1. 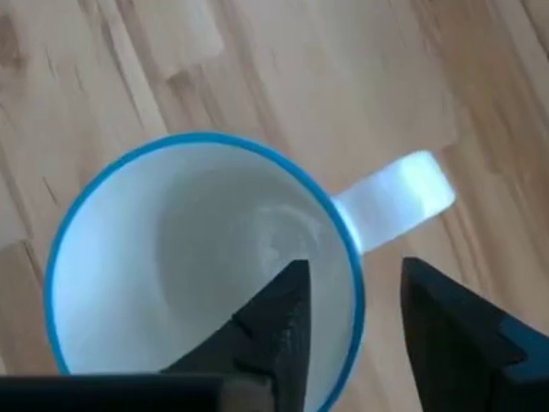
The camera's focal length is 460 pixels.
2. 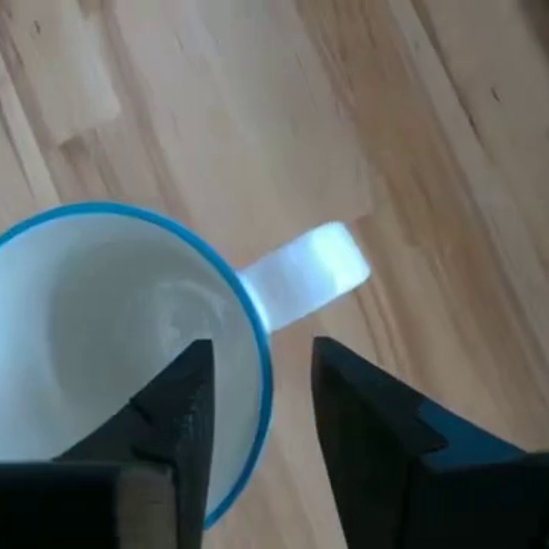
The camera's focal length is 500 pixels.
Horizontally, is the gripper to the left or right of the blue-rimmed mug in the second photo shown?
right
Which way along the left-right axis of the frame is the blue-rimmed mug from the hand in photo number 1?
left
